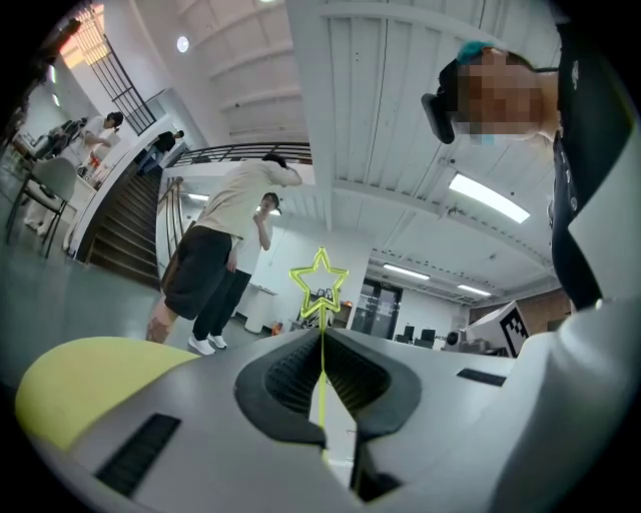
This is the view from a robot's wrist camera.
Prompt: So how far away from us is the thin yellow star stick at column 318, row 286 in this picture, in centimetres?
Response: Depth: 281.1 centimetres.

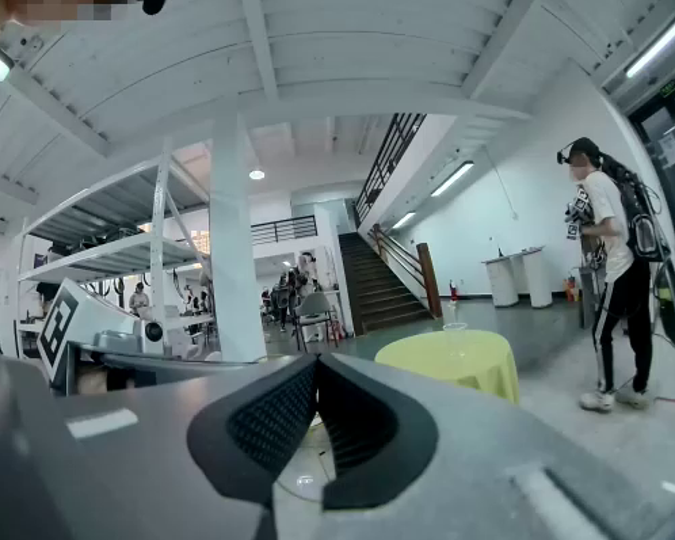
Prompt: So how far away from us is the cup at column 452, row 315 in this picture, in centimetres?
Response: Depth: 311.4 centimetres.

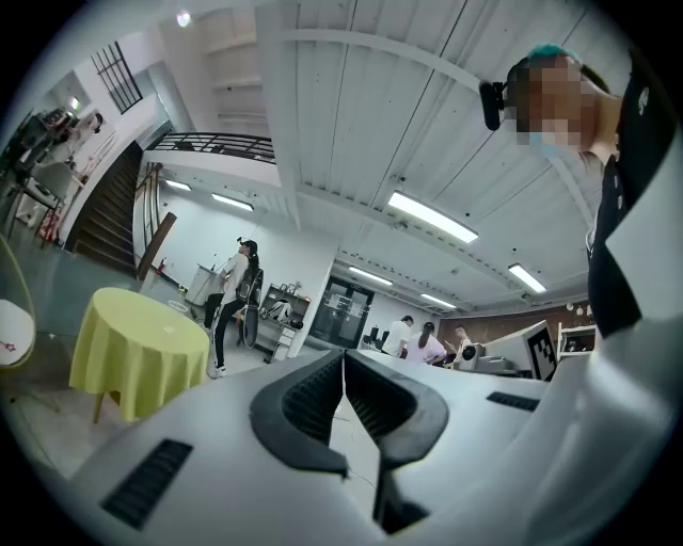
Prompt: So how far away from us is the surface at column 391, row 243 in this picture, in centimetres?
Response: Depth: 311.6 centimetres.

